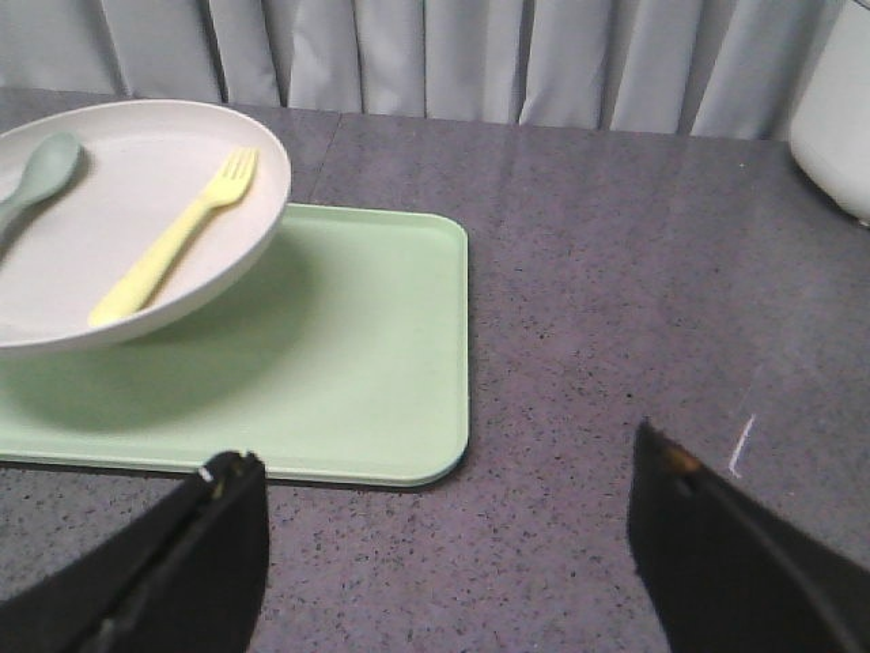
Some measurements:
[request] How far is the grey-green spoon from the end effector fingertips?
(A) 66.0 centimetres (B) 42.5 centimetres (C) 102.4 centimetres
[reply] (B)
